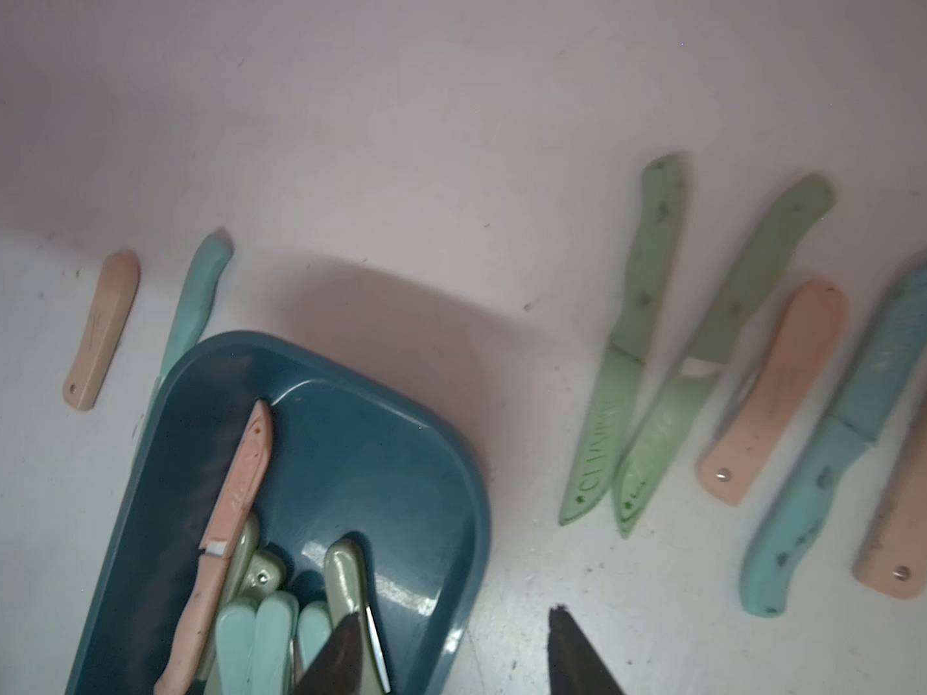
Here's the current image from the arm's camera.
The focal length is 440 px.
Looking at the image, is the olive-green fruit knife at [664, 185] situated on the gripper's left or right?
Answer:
right
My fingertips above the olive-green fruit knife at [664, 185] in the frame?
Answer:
no
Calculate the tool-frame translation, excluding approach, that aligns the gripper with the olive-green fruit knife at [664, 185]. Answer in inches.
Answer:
3.7 in right, 3.0 in up
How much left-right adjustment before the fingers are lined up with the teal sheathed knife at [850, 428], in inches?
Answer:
6.8 in right
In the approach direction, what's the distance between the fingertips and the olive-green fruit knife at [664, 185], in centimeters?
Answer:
around 16.7 cm
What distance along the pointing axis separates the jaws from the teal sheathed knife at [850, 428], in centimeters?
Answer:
around 10.6 cm
